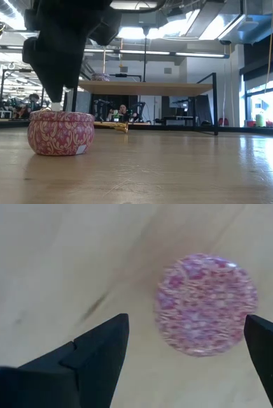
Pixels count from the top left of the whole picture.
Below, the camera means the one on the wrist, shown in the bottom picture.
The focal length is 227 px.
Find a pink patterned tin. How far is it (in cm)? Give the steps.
Pixel: (206, 304)
Endpoints: (181, 352), (224, 259)
Apparent size = sqrt((224 - 181)^2 + (352 - 259)^2) = 102 px
Real size: about 5.8 cm
Depth = focal length * real size / apparent size = 227 * 5.8 / 102 = 12.9 cm
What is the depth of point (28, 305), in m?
0.150
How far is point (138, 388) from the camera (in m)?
0.179
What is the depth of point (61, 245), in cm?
14.4
